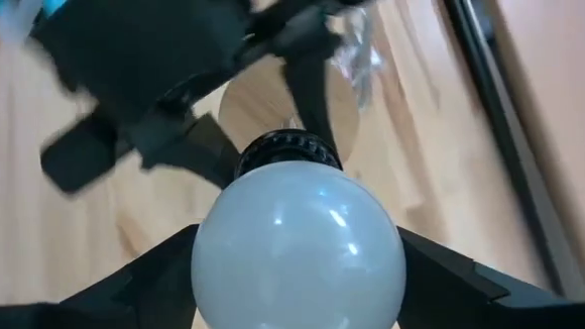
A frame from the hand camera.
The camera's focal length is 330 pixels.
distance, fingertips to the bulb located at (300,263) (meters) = 0.030
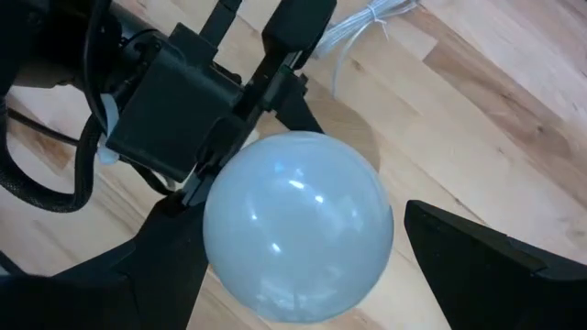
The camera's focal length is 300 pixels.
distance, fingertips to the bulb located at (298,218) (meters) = 0.025
